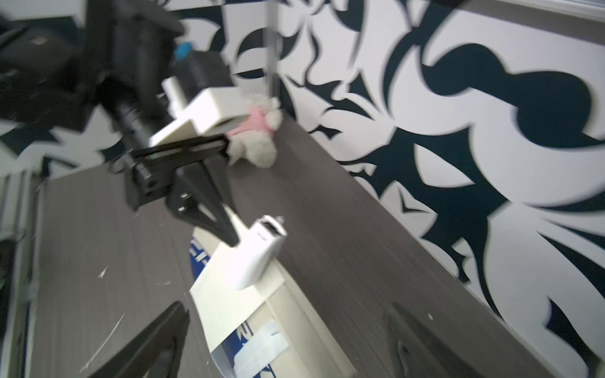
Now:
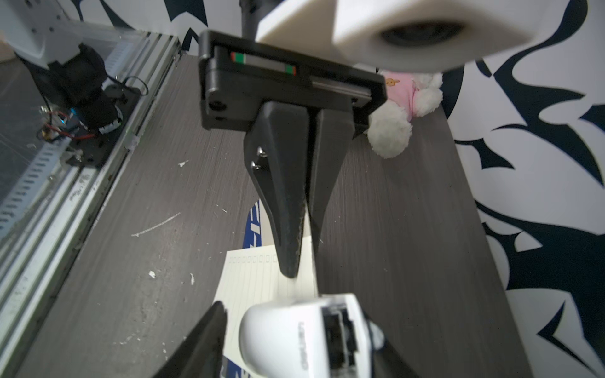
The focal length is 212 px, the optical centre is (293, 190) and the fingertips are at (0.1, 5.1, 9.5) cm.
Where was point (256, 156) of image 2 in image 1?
[183, 200]
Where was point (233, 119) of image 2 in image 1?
[159, 189]
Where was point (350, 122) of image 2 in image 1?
[221, 158]
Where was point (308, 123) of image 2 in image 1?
[201, 167]
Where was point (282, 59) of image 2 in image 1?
[172, 147]
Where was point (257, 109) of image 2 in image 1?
[171, 176]
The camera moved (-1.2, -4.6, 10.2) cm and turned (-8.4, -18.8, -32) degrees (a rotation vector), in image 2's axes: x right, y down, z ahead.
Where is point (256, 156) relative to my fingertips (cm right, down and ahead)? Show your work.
Match in image 1: (183, 200)
Lens distortion: small, but non-square pixels can throw off triangulation
Estimated depth ≈ 12.3 cm
Right of the camera ≈ -2.1 cm
Down from the camera ≈ -1.8 cm
Offset = (right, down, depth) - fingertips = (-2.1, -1.8, 12.3) - (0.1, 5.1, 9.5) = (-2.2, -6.9, 2.8) cm
Is that point where the fingertips would close? no
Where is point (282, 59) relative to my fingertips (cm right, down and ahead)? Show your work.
Match in image 1: (172, 147)
Lens distortion: small, but non-square pixels can throw off triangulation
Estimated depth ≈ 10.0 cm
Right of the camera ≈ -0.5 cm
Down from the camera ≈ -5.7 cm
Offset = (right, down, depth) - fingertips = (-0.5, -5.7, 10.0) - (0.1, 5.1, 9.5) = (-0.6, -10.8, 0.5) cm
Is that point where the fingertips would close? no
